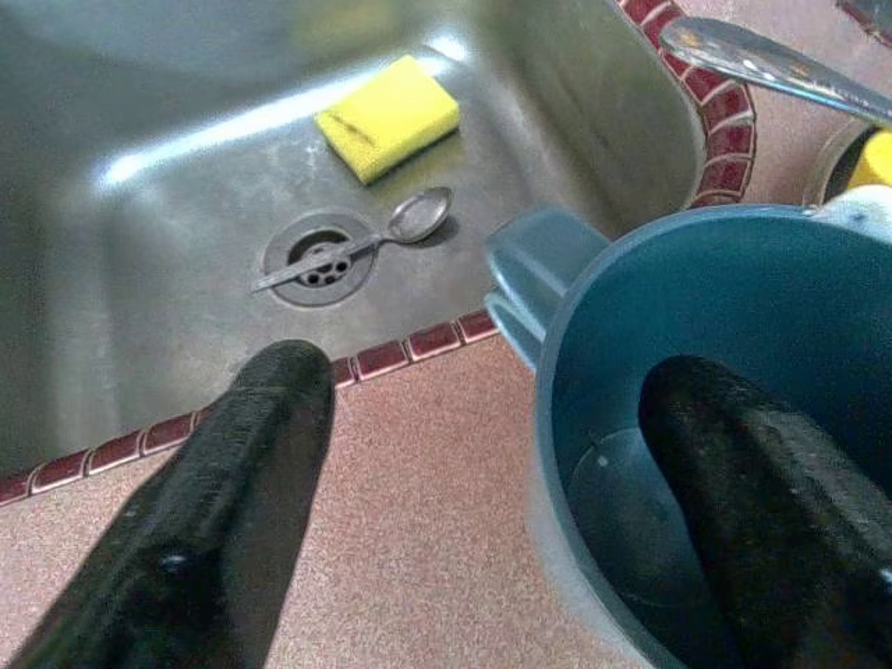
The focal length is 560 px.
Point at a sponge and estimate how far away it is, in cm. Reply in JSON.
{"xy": [400, 110], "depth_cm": 43.8}
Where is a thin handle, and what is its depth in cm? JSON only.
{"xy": [351, 247], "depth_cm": 42.6}
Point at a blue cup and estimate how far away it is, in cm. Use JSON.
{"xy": [772, 291], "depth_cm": 11.2}
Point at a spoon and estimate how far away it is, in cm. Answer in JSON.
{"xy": [722, 48], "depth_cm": 13.4}
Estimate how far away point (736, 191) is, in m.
0.217
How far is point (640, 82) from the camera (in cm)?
28.4
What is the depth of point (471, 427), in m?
0.190
